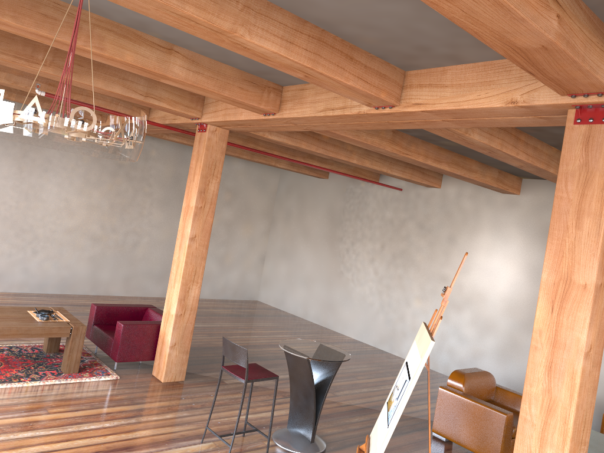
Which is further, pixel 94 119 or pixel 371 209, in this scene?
pixel 371 209

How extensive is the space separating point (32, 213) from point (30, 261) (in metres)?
0.86

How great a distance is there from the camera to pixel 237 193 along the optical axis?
39.8 feet

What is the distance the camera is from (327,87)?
12.2 ft

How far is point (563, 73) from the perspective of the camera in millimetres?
2641

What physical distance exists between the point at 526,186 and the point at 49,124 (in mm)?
7579

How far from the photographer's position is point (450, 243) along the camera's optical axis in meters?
9.05

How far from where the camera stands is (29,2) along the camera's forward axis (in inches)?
140

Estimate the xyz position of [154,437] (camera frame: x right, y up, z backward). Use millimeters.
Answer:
(-1328, -2120, -4713)

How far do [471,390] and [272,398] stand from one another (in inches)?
91.0

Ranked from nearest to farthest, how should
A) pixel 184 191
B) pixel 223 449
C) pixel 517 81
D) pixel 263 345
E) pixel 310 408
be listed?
pixel 517 81 < pixel 223 449 < pixel 310 408 < pixel 263 345 < pixel 184 191

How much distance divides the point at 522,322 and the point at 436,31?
617 centimetres

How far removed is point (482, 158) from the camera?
7.10m

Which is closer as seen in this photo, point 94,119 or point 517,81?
point 94,119

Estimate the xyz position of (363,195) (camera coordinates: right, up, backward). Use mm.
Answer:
(1265, 140, -10722)

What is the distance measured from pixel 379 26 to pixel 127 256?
8.68 meters

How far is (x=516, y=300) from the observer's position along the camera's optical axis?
8039mm

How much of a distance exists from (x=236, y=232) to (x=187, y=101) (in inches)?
256

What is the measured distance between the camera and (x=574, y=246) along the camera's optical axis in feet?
9.65

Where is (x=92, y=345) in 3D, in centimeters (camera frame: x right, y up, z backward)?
(-281, -193, -703)

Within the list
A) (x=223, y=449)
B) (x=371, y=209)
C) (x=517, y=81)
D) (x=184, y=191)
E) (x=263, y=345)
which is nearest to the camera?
(x=517, y=81)

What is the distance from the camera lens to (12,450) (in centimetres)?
408
